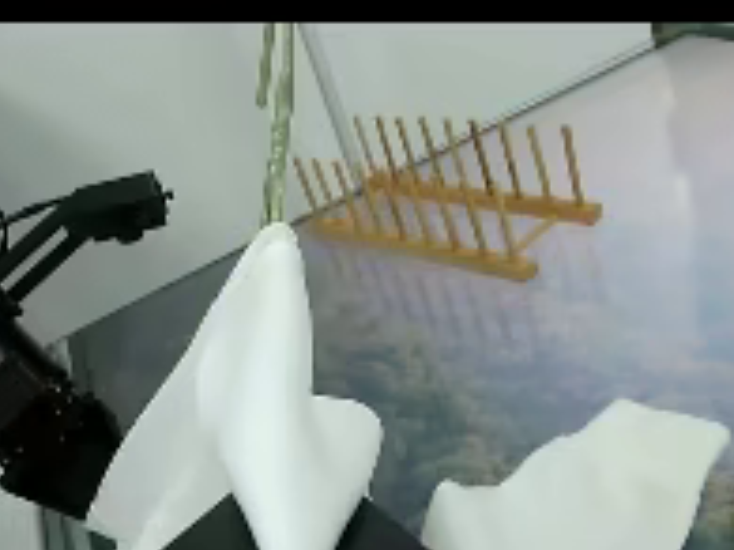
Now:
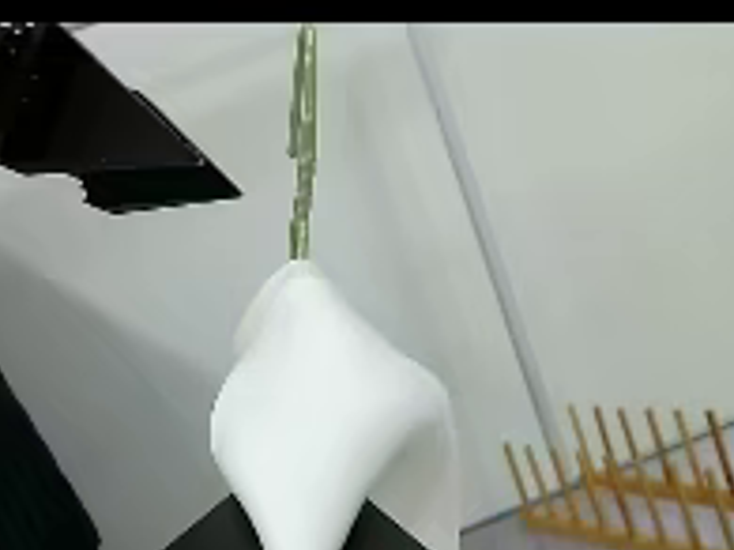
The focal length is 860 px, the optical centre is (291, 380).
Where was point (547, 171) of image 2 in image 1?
out of view
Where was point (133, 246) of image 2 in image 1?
out of view
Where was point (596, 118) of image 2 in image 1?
out of view
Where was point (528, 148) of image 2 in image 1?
out of view
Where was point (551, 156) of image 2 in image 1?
out of view
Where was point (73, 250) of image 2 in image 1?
out of view
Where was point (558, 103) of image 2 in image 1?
out of view
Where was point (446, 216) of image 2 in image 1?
out of view
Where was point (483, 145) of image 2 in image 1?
out of view
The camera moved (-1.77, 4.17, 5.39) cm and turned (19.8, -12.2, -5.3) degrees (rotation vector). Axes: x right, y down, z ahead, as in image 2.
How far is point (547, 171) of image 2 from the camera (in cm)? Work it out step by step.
Same point in image 1: out of view, so can't triangulate
Estimated depth ≈ 139.7 cm
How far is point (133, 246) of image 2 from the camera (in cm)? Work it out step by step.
Same point in image 1: out of view, so can't triangulate
Estimated depth ≈ 147.7 cm
